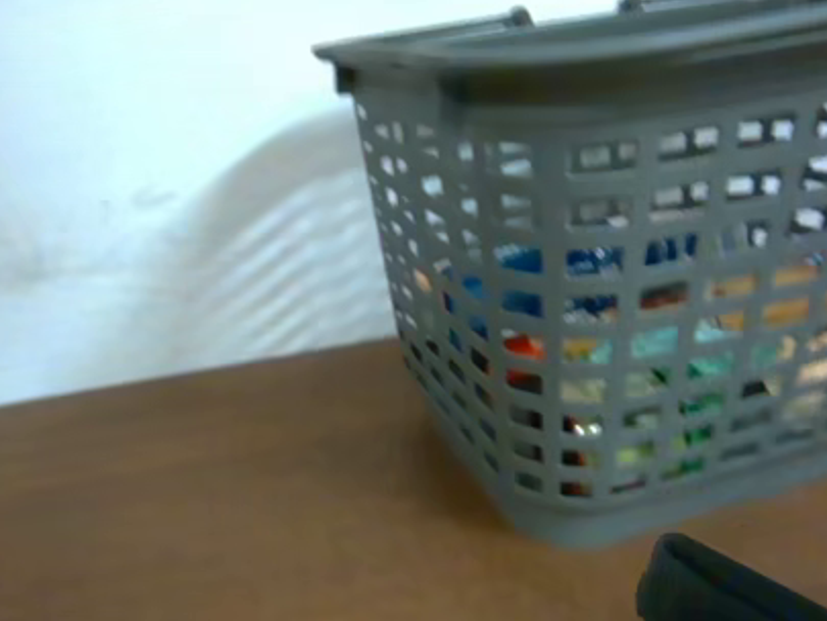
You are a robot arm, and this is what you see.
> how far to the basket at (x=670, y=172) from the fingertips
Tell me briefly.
Looks like 23.6 cm.
